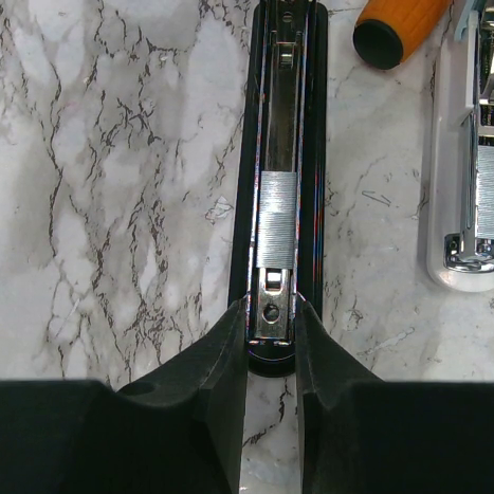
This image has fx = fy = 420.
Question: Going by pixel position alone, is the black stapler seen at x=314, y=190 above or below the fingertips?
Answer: The black stapler seen at x=314, y=190 appears above the fingertips in the photo.

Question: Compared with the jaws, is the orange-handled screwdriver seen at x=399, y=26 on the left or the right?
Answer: The lateral correction needed for the orange-handled screwdriver seen at x=399, y=26 is to the right.

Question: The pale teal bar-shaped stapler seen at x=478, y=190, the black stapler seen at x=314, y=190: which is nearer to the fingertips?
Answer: Of the pale teal bar-shaped stapler seen at x=478, y=190 and the black stapler seen at x=314, y=190, the one with less distance to the fingertips is the black stapler.

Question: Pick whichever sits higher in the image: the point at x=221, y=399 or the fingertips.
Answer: The fingertips are higher in the image.

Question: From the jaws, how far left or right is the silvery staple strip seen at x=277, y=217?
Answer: Relative to the jaws, the side-to-side position of the silvery staple strip seen at x=277, y=217 is 0.2 cm right.

